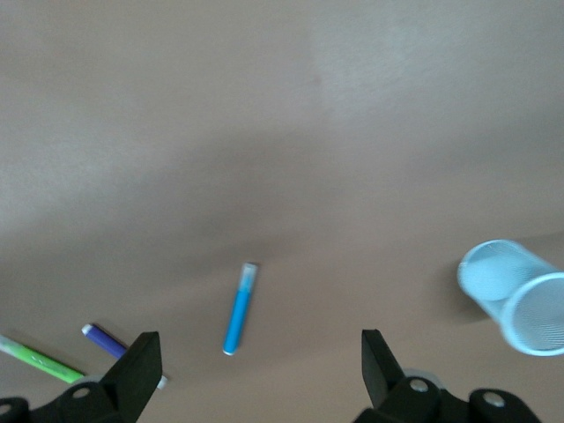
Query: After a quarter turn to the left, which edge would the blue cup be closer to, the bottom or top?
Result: Top.
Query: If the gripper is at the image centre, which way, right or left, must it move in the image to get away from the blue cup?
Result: Left.
